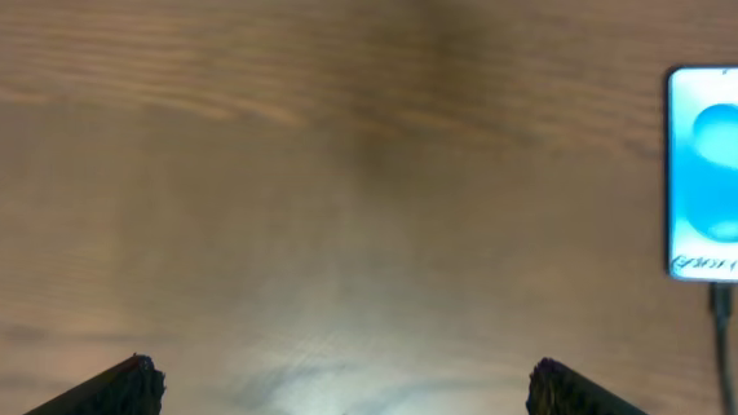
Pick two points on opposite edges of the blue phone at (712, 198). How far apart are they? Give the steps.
Actual span ~ 15.5 cm
Edge pixels: (712, 67), (712, 279)
Span in the image = 279 - 67 = 212 px
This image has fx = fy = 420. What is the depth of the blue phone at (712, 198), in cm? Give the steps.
Depth = focal length * actual span / span in the image = 420 * 15.5 / 212 = 30.7 cm
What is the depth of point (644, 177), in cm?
31.3
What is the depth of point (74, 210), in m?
0.339
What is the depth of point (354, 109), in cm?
32.9
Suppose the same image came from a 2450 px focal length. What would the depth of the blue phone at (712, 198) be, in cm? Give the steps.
Depth = focal length * actual span / span in the image = 2450 * 15.5 / 212 = 179.1 cm
